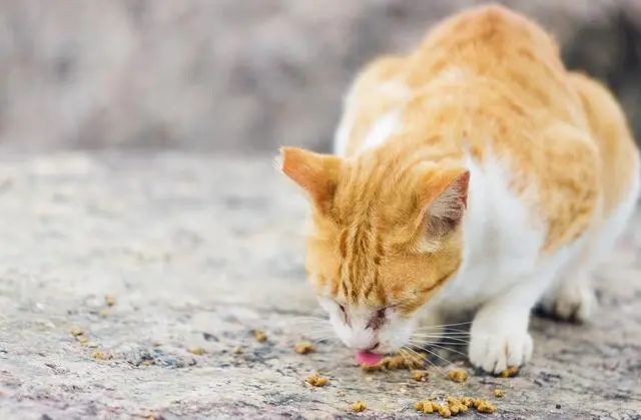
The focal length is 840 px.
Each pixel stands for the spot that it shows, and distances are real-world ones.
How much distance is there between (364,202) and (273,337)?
0.61m

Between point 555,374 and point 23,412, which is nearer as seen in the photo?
point 23,412

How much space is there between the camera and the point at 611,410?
219cm

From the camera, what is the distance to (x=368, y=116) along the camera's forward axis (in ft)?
9.30

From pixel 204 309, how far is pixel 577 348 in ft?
3.94

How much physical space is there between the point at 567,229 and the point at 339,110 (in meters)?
3.34

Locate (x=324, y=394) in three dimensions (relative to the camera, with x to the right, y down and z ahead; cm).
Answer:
(1, 46, 212)

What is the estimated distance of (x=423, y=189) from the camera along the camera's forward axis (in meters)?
2.08

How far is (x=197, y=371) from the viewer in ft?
7.25

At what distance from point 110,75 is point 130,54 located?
0.22 m

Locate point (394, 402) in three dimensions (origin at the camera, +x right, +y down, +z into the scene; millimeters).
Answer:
(184, 481, 2102)

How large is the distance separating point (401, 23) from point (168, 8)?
172 centimetres

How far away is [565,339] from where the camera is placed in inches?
109

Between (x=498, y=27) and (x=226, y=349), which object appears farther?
(x=498, y=27)

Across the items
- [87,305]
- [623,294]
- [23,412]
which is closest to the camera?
[23,412]

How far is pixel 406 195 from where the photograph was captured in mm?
2129

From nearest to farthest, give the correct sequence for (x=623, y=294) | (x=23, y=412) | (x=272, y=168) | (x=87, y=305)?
(x=23, y=412), (x=87, y=305), (x=623, y=294), (x=272, y=168)

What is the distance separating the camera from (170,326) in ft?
8.29

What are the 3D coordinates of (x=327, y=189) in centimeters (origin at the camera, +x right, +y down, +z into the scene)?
(2, -5, 221)

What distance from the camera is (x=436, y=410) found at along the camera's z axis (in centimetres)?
207

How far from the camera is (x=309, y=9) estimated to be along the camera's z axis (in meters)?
5.78

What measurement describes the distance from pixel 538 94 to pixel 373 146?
714 millimetres

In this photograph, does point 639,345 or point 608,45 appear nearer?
point 639,345
